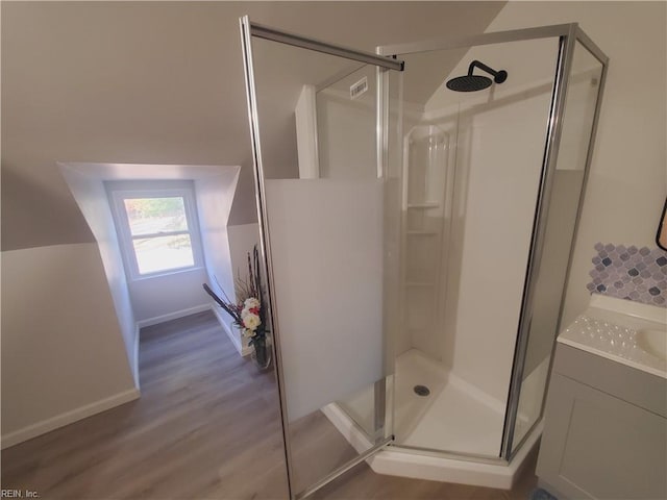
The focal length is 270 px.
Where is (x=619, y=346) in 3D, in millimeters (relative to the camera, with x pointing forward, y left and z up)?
(1038, -1115, -376)

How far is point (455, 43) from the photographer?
98 cm

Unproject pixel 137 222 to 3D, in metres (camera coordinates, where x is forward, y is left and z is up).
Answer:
(3.00, 2.21, 0.31)

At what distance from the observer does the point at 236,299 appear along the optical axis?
2473mm

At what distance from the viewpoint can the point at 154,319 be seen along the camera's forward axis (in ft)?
10.3

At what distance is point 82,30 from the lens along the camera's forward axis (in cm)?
95

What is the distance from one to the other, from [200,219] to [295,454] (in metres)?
2.66

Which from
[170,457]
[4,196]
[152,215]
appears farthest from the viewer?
[152,215]

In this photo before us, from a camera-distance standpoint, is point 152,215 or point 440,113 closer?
point 440,113

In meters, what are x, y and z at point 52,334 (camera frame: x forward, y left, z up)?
(1.75, 1.84, -0.56)

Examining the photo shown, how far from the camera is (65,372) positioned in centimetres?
181

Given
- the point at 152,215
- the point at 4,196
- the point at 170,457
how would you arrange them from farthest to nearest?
the point at 152,215 → the point at 170,457 → the point at 4,196

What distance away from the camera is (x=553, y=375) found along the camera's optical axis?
112cm

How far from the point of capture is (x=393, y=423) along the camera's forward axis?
1.52m

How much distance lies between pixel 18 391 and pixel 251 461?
156 cm

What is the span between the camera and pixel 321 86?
1439 mm

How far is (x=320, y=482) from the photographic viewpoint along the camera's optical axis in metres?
1.24

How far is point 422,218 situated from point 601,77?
44.0 inches

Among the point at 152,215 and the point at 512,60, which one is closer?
the point at 512,60

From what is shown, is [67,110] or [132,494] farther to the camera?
[132,494]

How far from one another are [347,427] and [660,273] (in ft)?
5.70

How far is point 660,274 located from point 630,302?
0.55 feet

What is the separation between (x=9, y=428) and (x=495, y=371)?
3.18m
